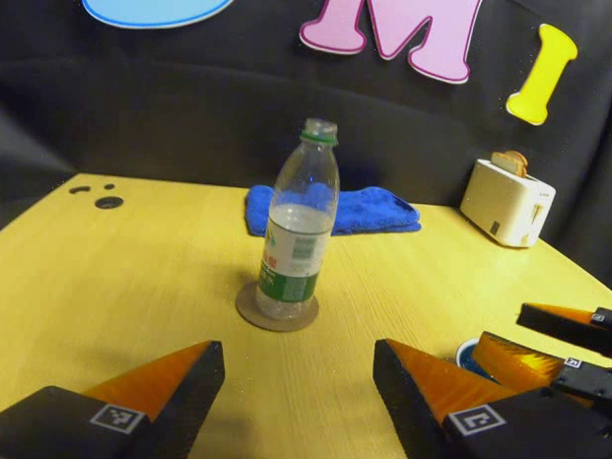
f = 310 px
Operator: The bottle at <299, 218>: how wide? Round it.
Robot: 6 cm.
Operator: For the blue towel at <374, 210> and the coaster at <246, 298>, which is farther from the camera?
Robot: The blue towel.
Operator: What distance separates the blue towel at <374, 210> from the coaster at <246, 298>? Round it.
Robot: 34 cm.
